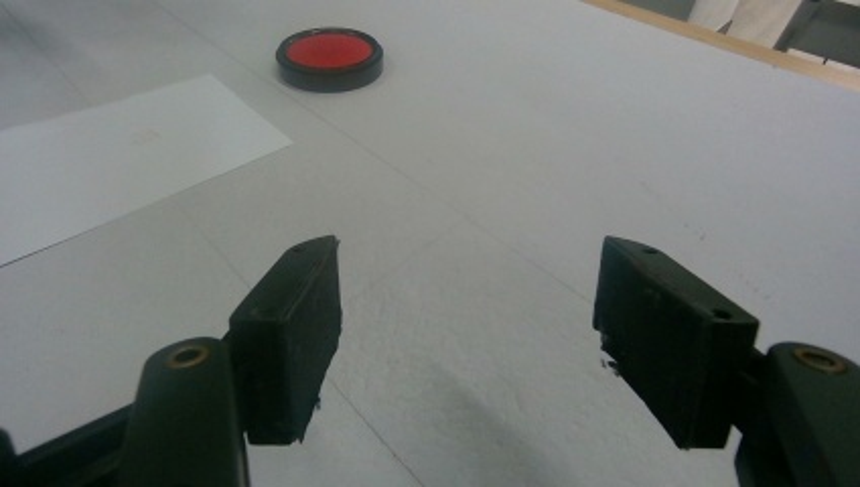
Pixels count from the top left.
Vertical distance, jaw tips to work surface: 5.1 cm
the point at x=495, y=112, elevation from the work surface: 0.0 cm
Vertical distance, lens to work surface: 13.9 cm
